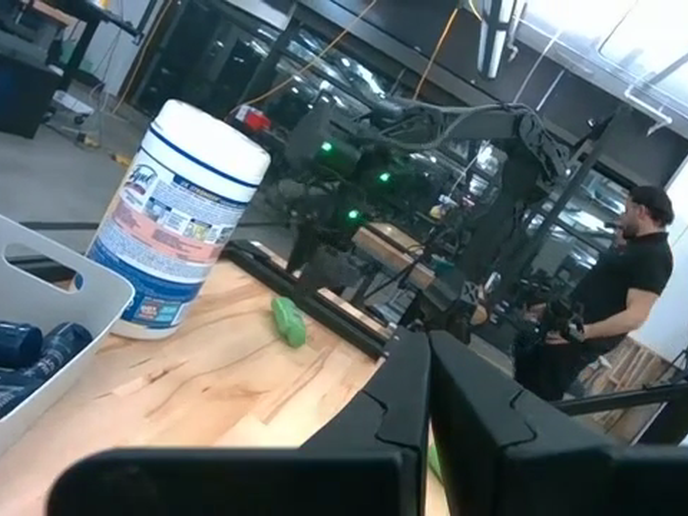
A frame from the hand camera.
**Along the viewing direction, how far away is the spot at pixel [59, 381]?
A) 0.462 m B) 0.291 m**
B

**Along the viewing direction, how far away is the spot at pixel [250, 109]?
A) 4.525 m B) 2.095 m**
A

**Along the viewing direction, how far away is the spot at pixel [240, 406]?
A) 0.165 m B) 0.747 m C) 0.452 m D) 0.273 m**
C

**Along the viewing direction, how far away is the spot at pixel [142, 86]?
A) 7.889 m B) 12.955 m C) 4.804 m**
C

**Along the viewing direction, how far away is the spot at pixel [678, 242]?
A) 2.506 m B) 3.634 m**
B

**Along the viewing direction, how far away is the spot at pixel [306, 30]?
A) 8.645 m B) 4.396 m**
B

